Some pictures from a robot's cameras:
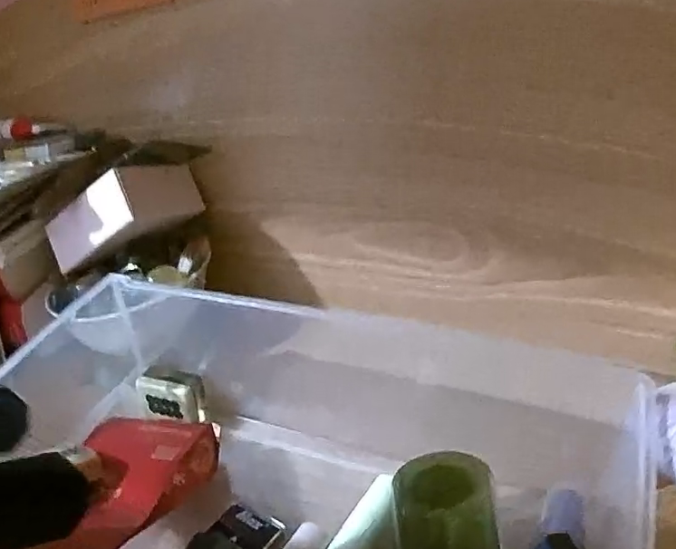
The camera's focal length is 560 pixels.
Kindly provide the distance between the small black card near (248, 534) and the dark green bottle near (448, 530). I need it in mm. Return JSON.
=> {"answer_mm": 84}
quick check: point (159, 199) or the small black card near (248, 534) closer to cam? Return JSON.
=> {"answer": "small black card near (248, 534)"}
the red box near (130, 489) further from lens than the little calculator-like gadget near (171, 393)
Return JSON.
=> {"answer": false}
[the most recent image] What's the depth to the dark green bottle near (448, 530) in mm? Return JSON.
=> {"answer_mm": 171}
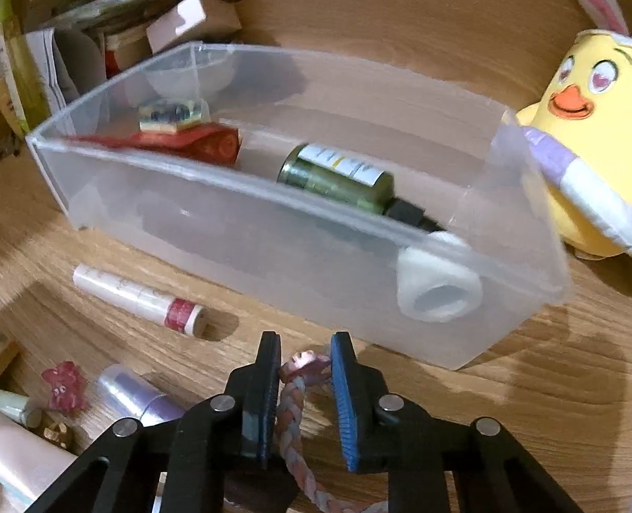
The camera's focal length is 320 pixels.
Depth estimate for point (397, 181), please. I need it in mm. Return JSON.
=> {"answer_mm": 222}
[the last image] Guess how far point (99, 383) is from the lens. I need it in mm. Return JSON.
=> {"answer_mm": 108}
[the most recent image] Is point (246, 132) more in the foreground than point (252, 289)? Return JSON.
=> {"answer": false}
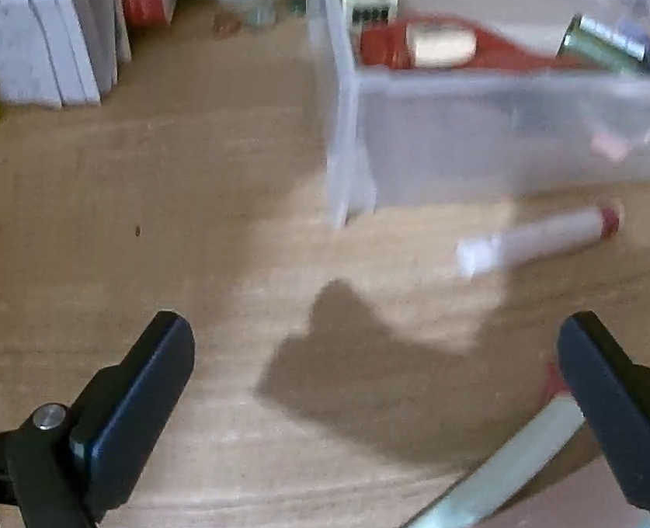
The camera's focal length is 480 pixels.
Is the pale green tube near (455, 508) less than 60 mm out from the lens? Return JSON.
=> {"answer": false}
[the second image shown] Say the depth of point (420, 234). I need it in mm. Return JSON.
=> {"answer_mm": 84}
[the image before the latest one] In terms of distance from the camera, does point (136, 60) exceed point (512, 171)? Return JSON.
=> {"answer": true}
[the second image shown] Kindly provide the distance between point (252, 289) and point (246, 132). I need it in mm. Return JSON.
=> {"answer_mm": 163}
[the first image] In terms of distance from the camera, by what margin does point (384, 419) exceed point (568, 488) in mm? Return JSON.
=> {"answer_mm": 32}
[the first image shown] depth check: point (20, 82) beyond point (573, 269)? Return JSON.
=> {"answer": true}
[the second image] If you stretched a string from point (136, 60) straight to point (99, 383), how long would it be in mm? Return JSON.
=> {"answer_mm": 310}
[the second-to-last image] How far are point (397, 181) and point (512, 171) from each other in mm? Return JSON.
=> {"answer_mm": 92}
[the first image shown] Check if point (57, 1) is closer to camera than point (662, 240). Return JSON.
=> {"answer": false}
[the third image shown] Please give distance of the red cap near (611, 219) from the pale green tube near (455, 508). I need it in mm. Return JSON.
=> {"answer_mm": 140}
